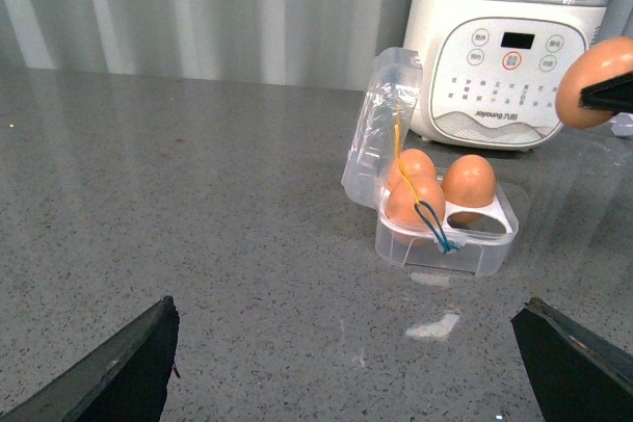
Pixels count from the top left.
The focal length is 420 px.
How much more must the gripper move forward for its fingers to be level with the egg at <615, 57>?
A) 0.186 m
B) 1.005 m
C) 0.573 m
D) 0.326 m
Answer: A
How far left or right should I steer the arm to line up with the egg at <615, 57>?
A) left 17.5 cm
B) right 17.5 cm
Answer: B
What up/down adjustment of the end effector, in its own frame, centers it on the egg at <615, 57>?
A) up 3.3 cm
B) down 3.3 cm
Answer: A
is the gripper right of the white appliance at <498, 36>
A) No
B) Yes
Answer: A
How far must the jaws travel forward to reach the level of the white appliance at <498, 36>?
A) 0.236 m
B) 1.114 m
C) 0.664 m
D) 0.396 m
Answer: D
